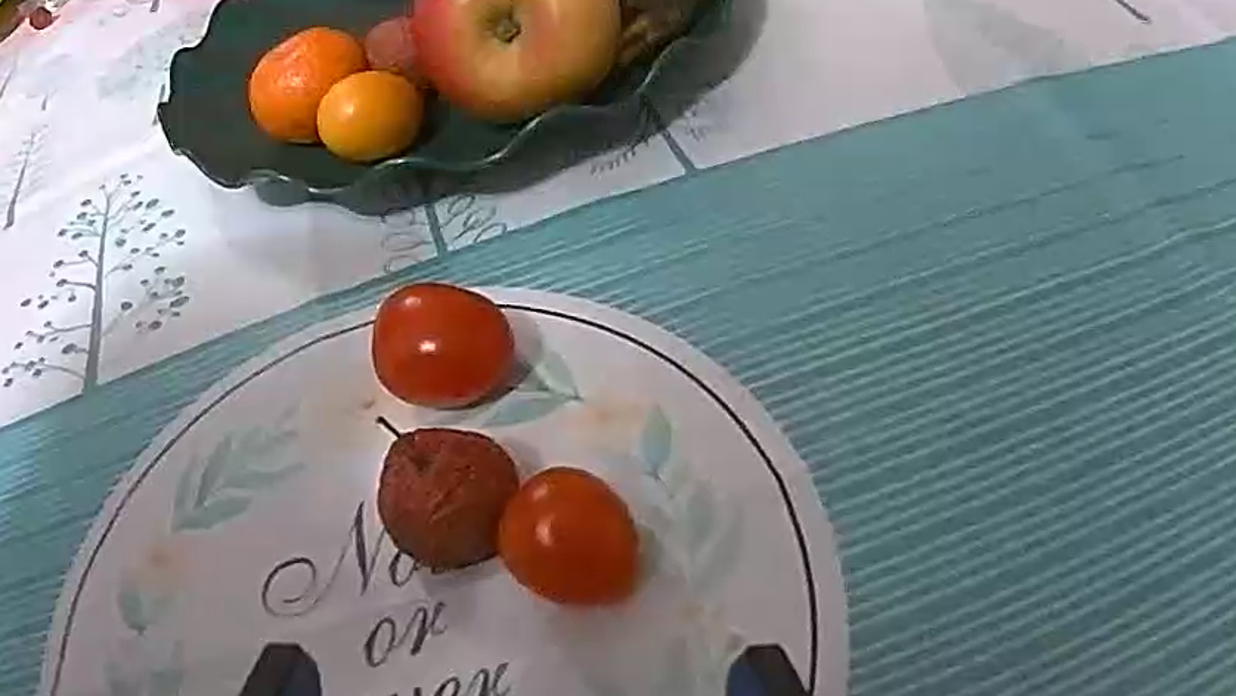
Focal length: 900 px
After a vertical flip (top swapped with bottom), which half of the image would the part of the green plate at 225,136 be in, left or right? Left.
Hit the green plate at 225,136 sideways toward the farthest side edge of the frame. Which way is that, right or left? Right.
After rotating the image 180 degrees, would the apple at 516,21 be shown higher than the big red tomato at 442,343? No.
